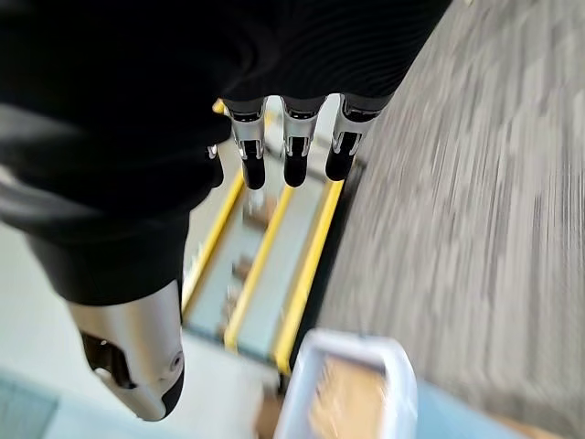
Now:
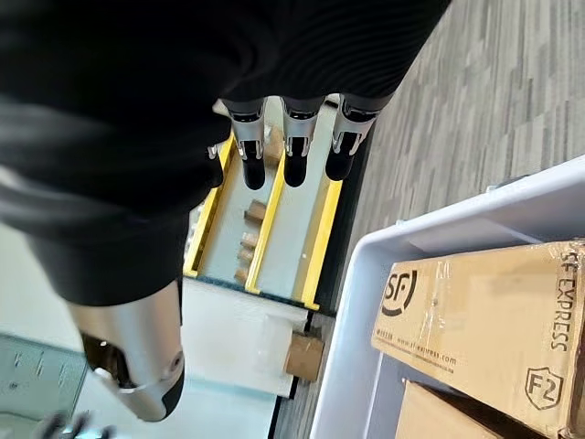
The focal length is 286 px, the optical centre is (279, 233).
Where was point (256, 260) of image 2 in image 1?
[237, 315]
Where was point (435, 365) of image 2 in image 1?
out of view
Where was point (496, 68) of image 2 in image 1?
[439, 189]
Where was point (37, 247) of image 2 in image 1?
on the gripper
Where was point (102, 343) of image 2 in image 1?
on the gripper
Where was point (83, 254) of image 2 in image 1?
on the gripper
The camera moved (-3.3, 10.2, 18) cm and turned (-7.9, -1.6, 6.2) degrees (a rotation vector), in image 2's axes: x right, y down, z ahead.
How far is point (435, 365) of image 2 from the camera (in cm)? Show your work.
Match in image 1: out of view, so can't triangulate
Estimated depth: about 26.4 cm
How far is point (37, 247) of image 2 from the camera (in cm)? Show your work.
Match in image 1: it moves with the camera, so can't triangulate
Estimated depth: about 6.3 cm
